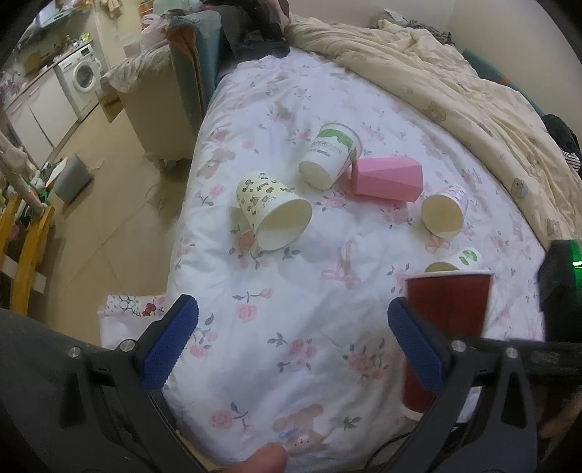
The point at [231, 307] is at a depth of 21.0 cm.
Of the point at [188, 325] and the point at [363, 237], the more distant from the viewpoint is the point at [363, 237].
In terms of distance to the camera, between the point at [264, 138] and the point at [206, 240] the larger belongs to the point at [264, 138].
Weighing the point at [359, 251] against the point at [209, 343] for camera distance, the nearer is the point at [209, 343].
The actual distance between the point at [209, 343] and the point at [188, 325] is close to 10.5 cm.
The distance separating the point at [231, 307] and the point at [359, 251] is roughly 16.4 cm.
